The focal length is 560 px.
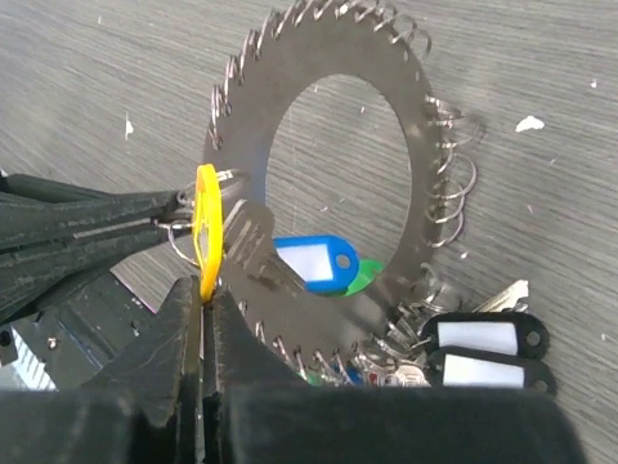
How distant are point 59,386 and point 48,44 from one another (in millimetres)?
321

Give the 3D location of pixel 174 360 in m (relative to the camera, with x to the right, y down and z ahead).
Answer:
(-0.022, 0.021, 0.089)

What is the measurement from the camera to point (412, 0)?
0.980 feet

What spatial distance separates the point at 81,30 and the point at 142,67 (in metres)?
0.107

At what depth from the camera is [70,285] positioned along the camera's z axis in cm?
17.1

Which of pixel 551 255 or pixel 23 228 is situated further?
pixel 551 255

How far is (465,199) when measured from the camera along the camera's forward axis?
0.879ft

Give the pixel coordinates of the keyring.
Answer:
[325,44]

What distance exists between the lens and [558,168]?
0.250 meters

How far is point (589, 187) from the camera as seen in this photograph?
0.798 feet

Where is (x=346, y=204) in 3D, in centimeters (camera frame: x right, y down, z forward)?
(1.9, -1.5, 30.0)

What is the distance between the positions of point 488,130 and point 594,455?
13.8 cm

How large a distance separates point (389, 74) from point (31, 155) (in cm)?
39.3

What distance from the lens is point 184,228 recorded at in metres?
0.167

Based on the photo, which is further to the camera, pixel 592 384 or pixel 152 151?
pixel 152 151

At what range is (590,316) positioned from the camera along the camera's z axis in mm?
235

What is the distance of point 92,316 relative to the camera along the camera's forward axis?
0.398m

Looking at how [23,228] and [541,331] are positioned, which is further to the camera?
[541,331]
